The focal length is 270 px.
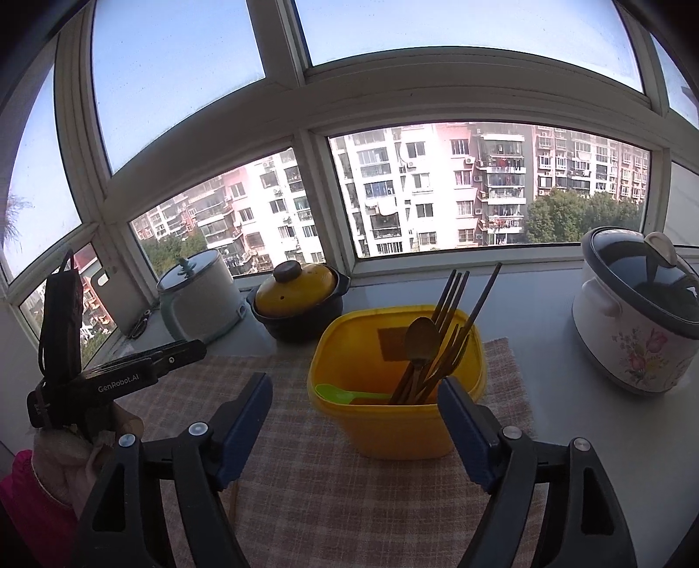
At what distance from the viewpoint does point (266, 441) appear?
1.035ft

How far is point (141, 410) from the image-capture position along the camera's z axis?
0.39 metres

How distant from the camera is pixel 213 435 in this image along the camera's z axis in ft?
0.23

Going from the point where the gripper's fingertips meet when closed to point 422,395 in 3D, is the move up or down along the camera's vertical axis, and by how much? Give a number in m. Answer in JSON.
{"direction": "down", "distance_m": 0.054}

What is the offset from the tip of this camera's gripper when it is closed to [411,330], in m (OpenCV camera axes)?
(0.052, -0.013, 0.108)

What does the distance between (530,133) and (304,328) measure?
577 mm

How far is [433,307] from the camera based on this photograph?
0.25 meters

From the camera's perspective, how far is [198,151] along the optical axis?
1.404ft

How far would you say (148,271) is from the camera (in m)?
0.71

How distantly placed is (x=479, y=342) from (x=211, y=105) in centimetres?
59.9

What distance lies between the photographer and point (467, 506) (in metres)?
0.20

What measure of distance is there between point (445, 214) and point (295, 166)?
325 millimetres

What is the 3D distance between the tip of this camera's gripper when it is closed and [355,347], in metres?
0.15

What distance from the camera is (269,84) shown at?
34.1 cm

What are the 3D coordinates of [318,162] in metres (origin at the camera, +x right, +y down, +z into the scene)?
(-0.062, -0.263, 0.449)

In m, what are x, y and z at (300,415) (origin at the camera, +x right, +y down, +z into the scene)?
(-0.070, 0.153, 0.343)

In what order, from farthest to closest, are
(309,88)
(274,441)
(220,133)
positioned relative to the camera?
(220,133)
(309,88)
(274,441)

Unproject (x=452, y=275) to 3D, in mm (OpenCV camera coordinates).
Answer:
(93, -26, 236)

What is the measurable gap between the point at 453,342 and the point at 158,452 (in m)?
0.23

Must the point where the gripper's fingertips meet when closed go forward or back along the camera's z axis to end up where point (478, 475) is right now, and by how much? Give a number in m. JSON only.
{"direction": "back", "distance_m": 0.062}

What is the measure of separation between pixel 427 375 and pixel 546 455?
0.19m

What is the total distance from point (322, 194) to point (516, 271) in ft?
1.41

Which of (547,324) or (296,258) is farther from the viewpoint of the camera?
(296,258)

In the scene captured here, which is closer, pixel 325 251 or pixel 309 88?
pixel 309 88

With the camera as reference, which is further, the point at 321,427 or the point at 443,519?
the point at 321,427

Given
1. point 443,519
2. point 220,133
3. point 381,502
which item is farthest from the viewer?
point 220,133

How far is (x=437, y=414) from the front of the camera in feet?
0.54
